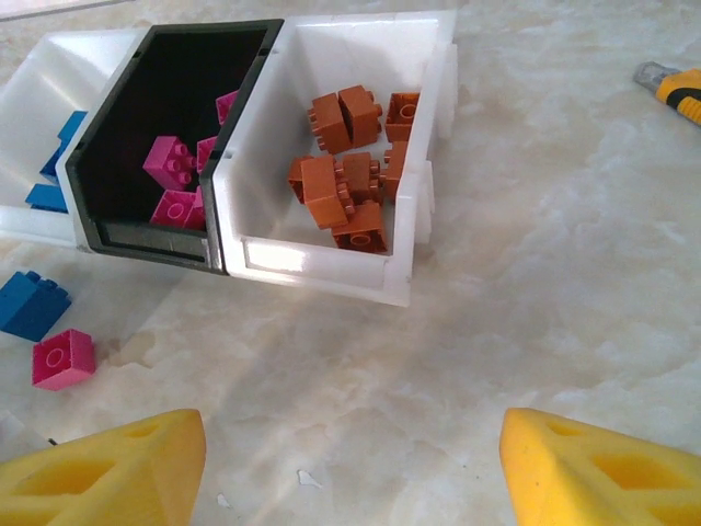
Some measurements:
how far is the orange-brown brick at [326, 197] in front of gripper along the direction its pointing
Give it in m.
0.168 meters.
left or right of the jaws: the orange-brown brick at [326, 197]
Left.
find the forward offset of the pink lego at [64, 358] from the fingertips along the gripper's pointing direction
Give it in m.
0.170 meters.
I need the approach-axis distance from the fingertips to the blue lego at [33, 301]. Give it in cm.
20.7 centimeters.
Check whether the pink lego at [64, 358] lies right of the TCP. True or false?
False.
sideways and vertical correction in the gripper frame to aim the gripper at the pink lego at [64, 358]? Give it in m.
Left: 0.197 meters / down: 0.112 meters.
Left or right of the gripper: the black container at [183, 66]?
Left.
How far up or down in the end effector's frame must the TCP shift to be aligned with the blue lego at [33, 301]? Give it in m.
Down: 0.089 meters.
